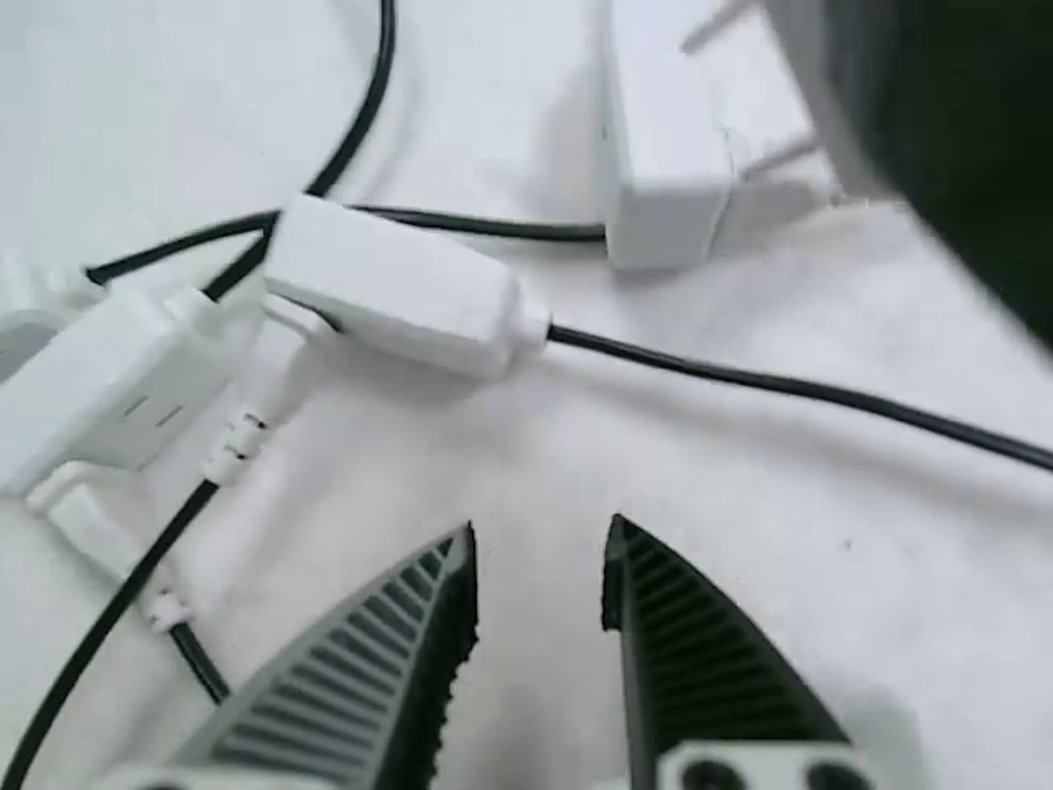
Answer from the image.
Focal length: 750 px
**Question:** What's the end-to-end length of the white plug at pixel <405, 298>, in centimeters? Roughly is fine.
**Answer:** 5 cm

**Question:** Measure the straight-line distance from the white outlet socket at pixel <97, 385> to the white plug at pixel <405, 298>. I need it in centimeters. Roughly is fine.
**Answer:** 6 cm

